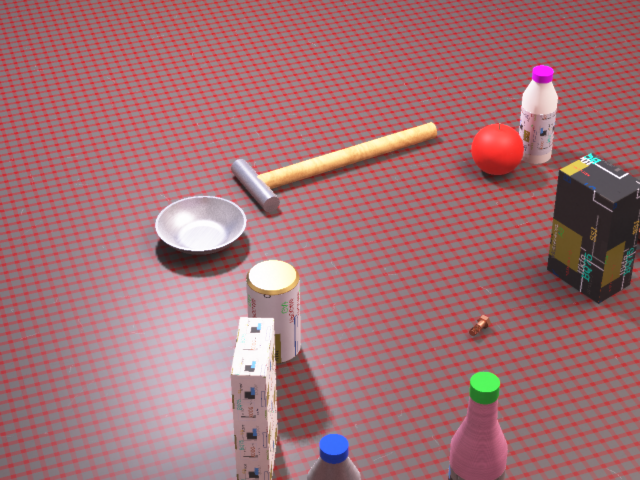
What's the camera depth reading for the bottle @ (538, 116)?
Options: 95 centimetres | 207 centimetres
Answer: 207 centimetres
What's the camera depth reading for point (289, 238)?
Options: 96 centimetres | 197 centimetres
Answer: 197 centimetres
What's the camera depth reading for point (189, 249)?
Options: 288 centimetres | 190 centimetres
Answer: 190 centimetres
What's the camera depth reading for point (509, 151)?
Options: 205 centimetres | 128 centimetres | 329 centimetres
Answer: 205 centimetres
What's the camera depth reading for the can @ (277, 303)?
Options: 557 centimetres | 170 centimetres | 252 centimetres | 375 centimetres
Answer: 170 centimetres
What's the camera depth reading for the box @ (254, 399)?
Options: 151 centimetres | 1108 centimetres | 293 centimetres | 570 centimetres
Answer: 151 centimetres
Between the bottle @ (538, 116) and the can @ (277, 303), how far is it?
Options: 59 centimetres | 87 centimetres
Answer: 59 centimetres
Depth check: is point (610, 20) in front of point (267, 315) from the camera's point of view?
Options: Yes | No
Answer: No
